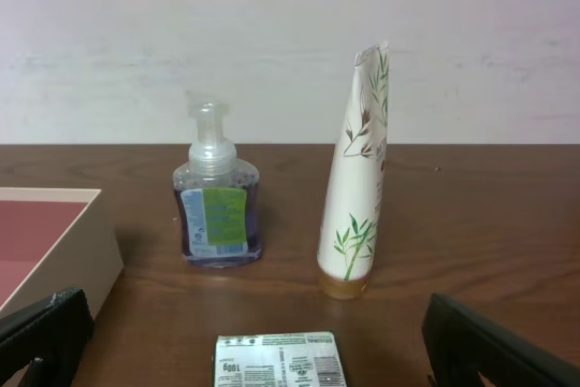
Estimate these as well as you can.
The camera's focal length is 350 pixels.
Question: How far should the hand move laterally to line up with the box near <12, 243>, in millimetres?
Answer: 246 millimetres to the left.

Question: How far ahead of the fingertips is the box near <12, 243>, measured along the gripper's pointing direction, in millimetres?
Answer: 227 millimetres.

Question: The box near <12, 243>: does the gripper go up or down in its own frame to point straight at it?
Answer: Down.

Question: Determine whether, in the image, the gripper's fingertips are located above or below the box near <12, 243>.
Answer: Below.

